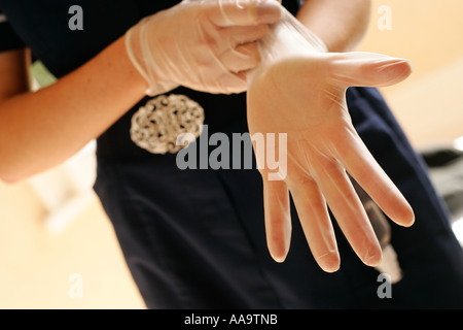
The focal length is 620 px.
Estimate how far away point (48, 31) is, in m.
0.61
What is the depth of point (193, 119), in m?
0.65
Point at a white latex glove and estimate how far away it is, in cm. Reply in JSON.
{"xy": [320, 143], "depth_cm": 48.4}
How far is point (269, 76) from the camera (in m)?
0.52
